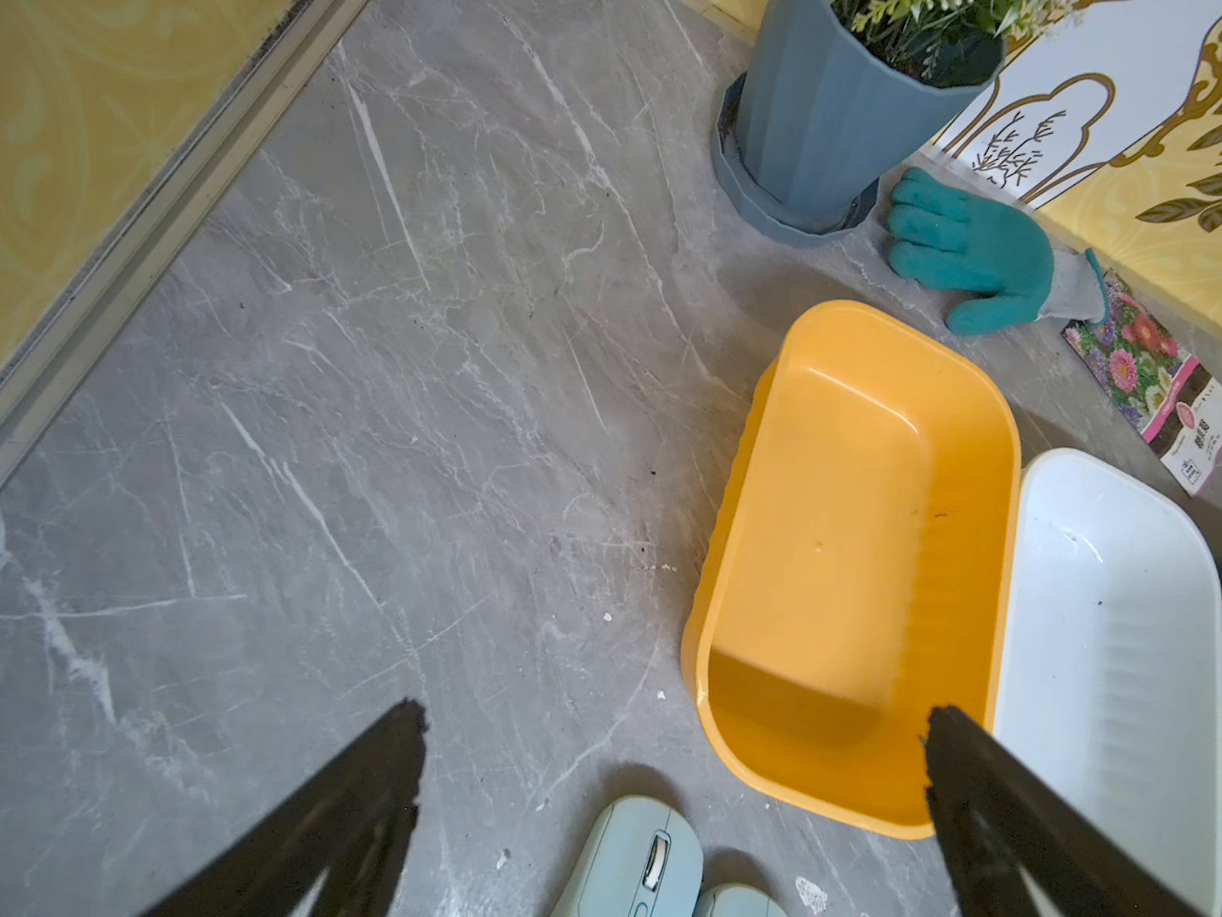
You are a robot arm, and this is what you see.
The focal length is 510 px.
By my estimate, the orange box is 13 inches from the camera.
The object referred to as the orange box is roughly 10 inches long.
